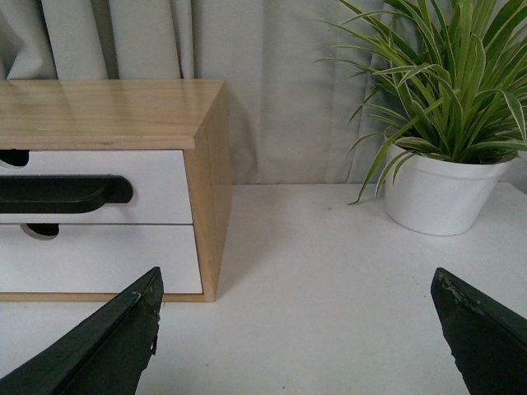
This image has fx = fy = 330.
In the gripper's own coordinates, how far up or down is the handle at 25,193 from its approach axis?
down 6.9 centimeters

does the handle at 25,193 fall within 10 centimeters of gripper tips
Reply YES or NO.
NO

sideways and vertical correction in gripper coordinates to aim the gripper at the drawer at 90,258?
left 19.7 centimeters / down 16.2 centimeters

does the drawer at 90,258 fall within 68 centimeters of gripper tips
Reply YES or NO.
YES

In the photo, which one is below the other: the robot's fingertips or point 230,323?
point 230,323

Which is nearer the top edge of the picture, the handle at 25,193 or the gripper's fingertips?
the handle at 25,193

